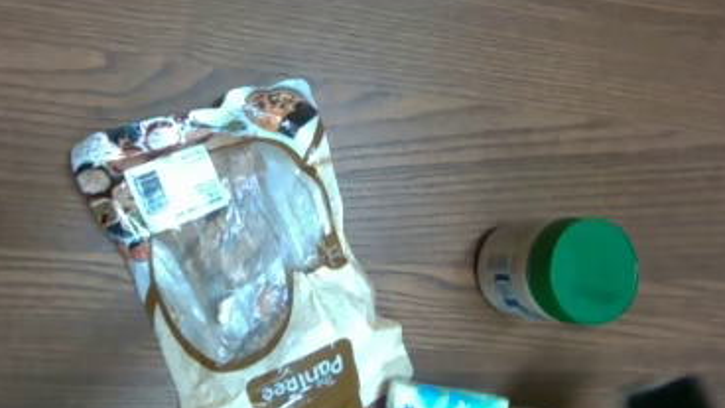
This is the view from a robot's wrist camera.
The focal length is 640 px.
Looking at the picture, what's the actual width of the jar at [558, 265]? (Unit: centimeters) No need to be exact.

6 cm wide.

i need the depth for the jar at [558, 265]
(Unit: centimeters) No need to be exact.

About 37 cm from the camera.

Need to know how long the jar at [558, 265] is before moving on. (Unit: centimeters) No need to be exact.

10 cm, roughly.

